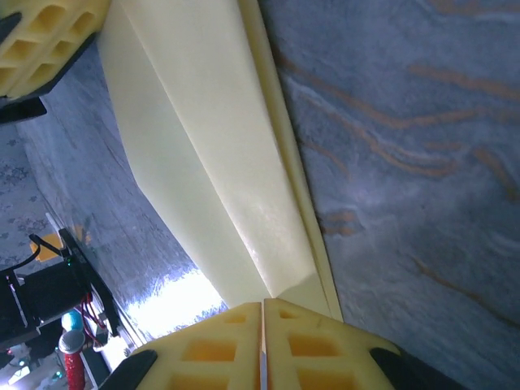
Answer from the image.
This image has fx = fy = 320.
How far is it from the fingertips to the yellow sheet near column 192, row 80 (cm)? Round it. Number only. 7
